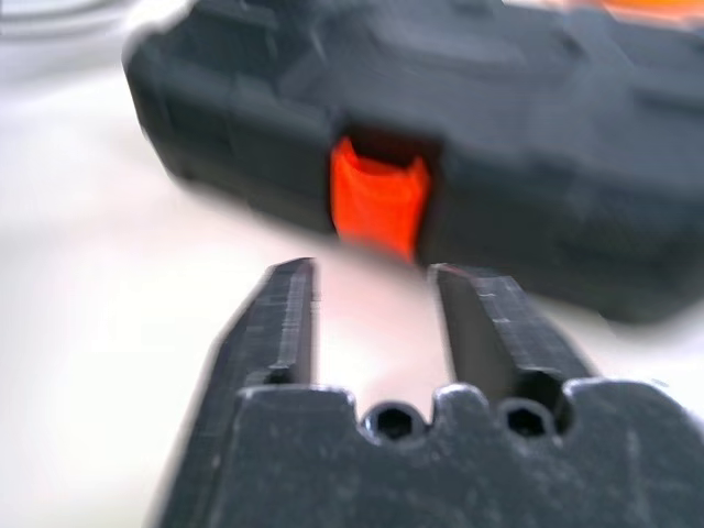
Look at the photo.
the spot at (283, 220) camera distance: 18.7 cm
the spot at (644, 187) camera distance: 12.7 cm
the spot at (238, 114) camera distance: 15.4 cm
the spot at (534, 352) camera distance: 6.7 cm
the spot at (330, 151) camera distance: 14.4 cm
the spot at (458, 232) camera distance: 14.5 cm
